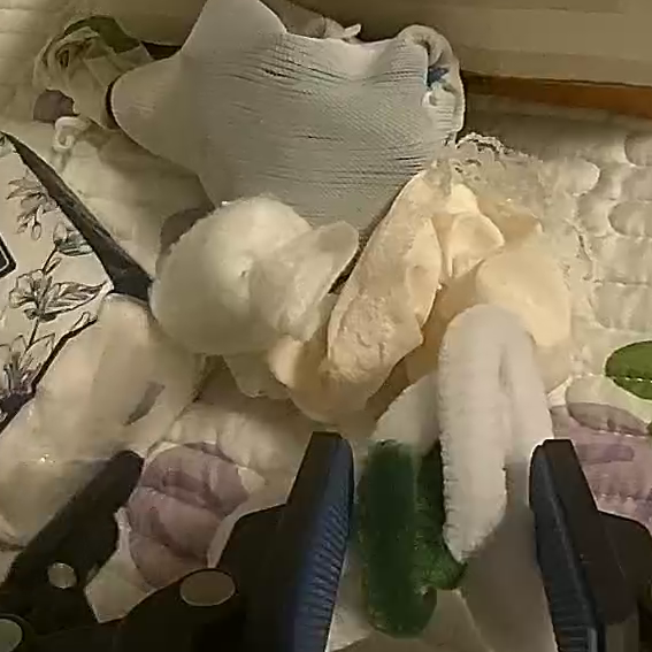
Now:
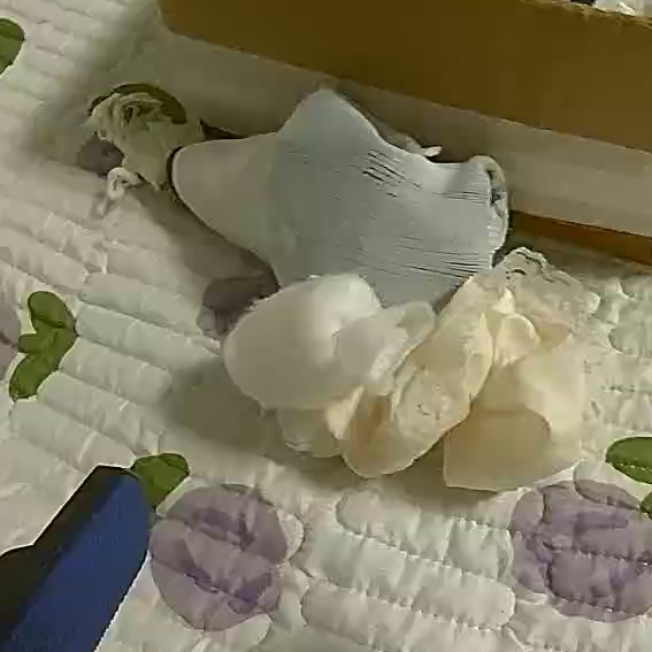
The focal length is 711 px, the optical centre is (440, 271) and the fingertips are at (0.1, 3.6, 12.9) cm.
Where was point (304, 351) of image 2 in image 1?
[216, 296]
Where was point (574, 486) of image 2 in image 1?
[567, 411]
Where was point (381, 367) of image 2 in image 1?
[302, 302]
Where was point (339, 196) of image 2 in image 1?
[248, 104]
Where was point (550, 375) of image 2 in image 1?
[522, 278]
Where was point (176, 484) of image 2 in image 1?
[148, 447]
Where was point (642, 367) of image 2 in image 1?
[649, 252]
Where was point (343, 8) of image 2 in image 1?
out of view
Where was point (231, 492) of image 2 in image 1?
[195, 451]
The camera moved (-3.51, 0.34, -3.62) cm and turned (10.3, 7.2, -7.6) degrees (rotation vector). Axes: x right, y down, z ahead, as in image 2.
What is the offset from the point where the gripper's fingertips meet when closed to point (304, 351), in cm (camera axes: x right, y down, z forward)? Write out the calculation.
Match in image 1: (216, 296)
Lens distortion: small
Corrected for the turn = (216, 296) rotated by (-10.3, -7.2, 7.6) degrees = (97, 392)
Shift in x = 97 - 304 = -207 px
Pixels from centre = 97 - 440 = -343 px
Depth = (focal length * move right - pixels from centre * move ahead) / shift = (711 * (-3.51) - (-343) * (-3.62)) / (-207) = (-2495.61 - 1241.66) / (-207) = -3737.27 / (-207) = 18.1 cm
Right of the camera = (x - centre x) * depth / focal length = (304 - 440) * 18.1 / 711 = -3.5 cm
Down from the camera = (y - centre y) * depth / focal length = (351 - 271) * 18.1 / 711 = 2.0 cm
From the fingertips = (right, down, depth) - fingertips = (-3.5, 2.0, 18.1) - (0.1, 3.6, 12.9) = (-3.6, -1.6, 5.2) cm
Between the fingers? no
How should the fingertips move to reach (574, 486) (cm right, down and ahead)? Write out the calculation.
Match in image 1: (567, 411)
Lens distortion: small
Corrected for the turn = (567, 411) rotated by (-10.3, -7.2, 7.6) degrees = (452, 558)
Shift in x = 452 - 574 = -122 px
Pixels from centre = 452 - 440 = 12 px
Depth = (focal length * move right - pixels from centre * move ahead) / shift = (711 * (-3.51) - 12 * (-3.62)) / (-122) = (-2495.61 - (-43.44)) / (-122) = -2452.17 / (-122) = 20.1 cm
Right of the camera ~ 4.0 cm
Down from the camera ~ 6.4 cm
From the fingertips = (right, down, depth) - fingertips = (4.0, 6.4, 20.1) - (0.1, 3.6, 12.9) = (3.9, 2.8, 7.2) cm
Between the fingers? no
